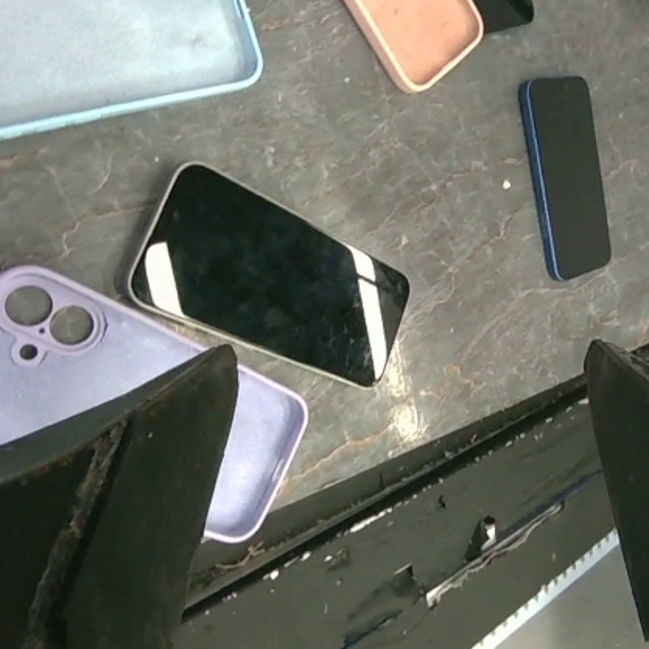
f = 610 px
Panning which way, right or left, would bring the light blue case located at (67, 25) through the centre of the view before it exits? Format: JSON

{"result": "left"}

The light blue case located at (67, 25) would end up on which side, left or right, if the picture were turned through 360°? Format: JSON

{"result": "left"}

